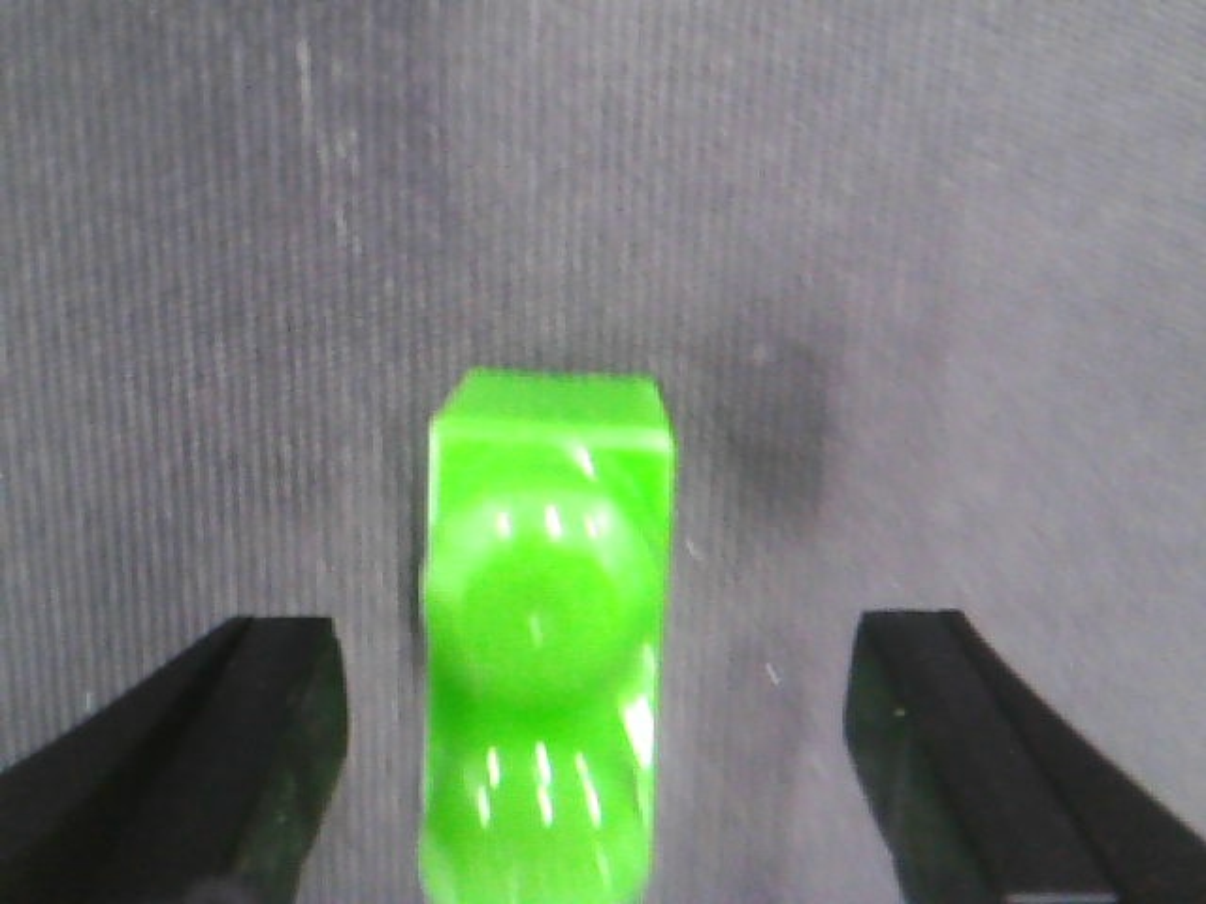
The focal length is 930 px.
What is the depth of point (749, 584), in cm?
15.7
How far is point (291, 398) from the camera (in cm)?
15.1
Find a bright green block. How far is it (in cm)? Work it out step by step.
Position in the image: (551, 494)
Edges: (427, 635), (661, 645)
Size in pixels = sqrt((661 - 427)**2 + (645 - 635)**2) = 234 px
Actual size ~ 2.9 cm
Distance = focal length * actual size / size in pixels = 930 * 2.9 / 234 = 11.5 cm
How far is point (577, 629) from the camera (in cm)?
10.7
